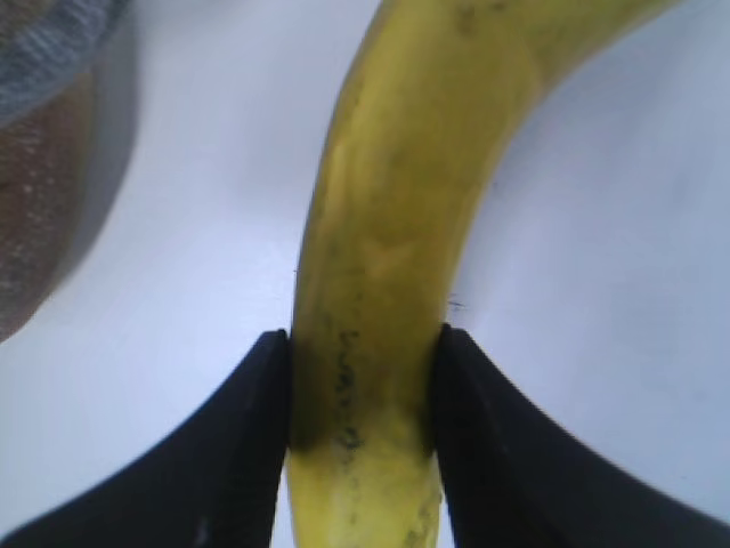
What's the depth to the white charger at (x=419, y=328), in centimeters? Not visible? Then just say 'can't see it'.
can't see it
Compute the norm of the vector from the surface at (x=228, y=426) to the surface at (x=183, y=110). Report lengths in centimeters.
~13.1 centimeters
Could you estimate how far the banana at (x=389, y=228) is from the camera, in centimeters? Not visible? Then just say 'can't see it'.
~10.2 centimeters
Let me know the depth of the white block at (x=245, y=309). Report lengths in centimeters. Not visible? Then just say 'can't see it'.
can't see it
